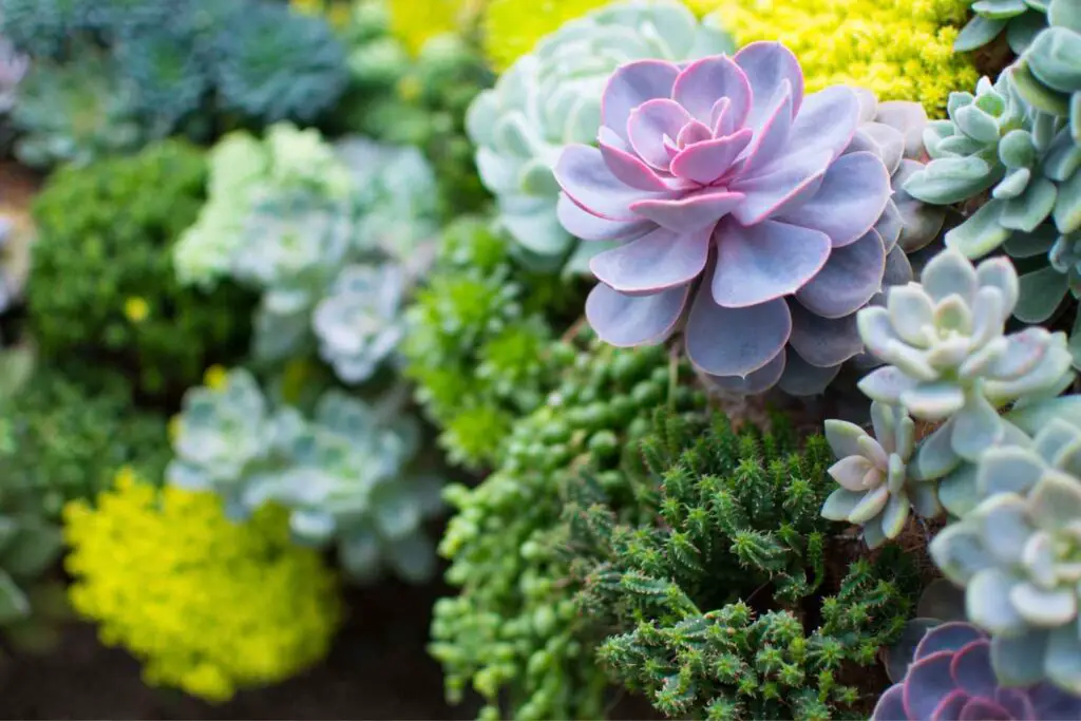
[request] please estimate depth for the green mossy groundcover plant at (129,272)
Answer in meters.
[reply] 0.749 meters
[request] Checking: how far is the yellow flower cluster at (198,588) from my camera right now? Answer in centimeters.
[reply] 73.6 centimeters
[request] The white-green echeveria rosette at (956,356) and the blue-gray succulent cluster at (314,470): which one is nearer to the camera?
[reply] the white-green echeveria rosette
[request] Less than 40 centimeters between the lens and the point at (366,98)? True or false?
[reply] false
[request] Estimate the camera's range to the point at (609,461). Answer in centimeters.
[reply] 59.2 centimeters
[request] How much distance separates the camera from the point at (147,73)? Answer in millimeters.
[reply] 813 millimeters
